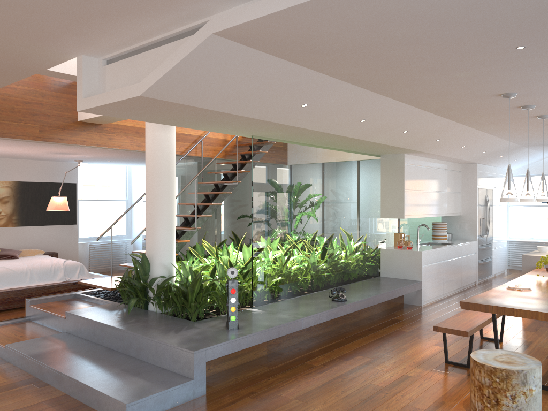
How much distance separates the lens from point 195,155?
7579 mm

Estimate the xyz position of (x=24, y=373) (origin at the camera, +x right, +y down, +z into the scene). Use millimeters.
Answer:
(-2235, 1502, 4249)

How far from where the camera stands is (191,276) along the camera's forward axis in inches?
191

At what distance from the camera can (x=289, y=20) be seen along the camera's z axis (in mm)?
2596

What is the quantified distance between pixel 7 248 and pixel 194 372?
6.72 meters

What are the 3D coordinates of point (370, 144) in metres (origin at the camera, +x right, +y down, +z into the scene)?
(1.22, -0.77, 6.00)

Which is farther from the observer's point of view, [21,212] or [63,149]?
[21,212]

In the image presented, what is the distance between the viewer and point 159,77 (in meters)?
3.12

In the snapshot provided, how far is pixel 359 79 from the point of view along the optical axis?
12.6 ft

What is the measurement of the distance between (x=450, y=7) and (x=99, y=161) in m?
8.39

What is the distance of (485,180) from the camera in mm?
9255

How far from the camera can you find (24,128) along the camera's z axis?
560 cm

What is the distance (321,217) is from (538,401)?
3.40m

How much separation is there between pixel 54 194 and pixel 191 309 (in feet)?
20.2

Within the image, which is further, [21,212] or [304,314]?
[21,212]

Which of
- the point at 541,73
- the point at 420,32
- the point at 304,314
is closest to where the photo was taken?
the point at 420,32

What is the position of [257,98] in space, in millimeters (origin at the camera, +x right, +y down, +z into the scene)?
(-134, -856, 3785)

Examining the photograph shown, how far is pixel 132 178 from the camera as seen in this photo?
36.0ft

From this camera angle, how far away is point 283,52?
3.14 meters

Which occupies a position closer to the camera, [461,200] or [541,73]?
[541,73]

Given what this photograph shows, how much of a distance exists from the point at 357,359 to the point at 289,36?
317 centimetres

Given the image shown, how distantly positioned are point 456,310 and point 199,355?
14.4ft

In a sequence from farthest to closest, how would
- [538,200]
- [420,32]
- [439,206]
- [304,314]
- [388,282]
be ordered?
[439,206]
[388,282]
[538,200]
[304,314]
[420,32]
